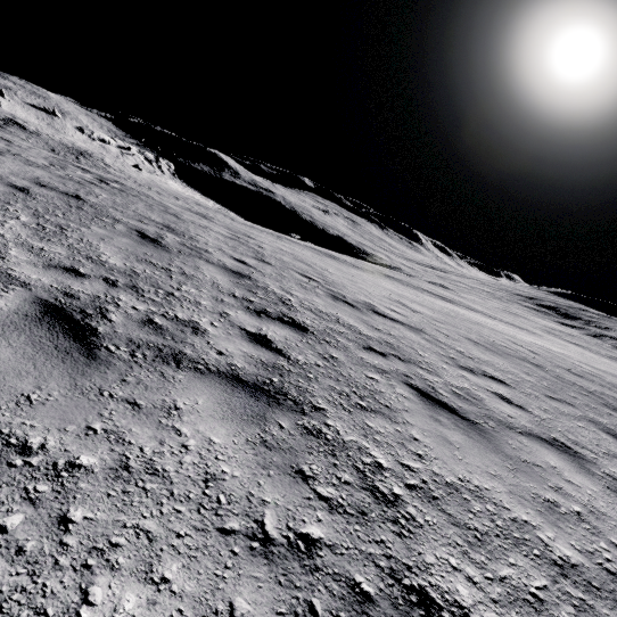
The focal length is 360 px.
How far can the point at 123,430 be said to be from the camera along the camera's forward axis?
229 cm

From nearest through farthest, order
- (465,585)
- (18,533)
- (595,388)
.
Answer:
(18,533) < (465,585) < (595,388)

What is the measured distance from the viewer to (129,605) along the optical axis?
1431 millimetres

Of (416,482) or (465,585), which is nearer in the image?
(465,585)

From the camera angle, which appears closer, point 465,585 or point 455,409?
point 465,585

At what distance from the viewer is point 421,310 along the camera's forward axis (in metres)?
11.6

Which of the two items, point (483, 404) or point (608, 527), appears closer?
point (608, 527)

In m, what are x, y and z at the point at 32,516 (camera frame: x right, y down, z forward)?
(-1.22, 0.93, 1.63)

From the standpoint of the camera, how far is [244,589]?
5.35 feet

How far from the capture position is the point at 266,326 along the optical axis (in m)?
4.93

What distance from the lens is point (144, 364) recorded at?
3.05 m

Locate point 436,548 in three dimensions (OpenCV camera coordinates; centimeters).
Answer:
(83, 155, 225)

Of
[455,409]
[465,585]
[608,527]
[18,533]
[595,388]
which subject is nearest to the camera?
[18,533]

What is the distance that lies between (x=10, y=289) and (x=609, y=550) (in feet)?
18.6

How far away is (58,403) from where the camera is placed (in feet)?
7.60

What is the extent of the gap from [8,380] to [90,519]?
1209 millimetres

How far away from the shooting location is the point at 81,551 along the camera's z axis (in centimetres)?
156

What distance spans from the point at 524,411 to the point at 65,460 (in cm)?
588

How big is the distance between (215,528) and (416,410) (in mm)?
2811

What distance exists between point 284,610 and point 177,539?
60 cm

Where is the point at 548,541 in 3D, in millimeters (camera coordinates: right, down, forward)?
(1871, 1821, 2691)

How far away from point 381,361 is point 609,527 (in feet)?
9.72

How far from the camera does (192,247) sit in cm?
764
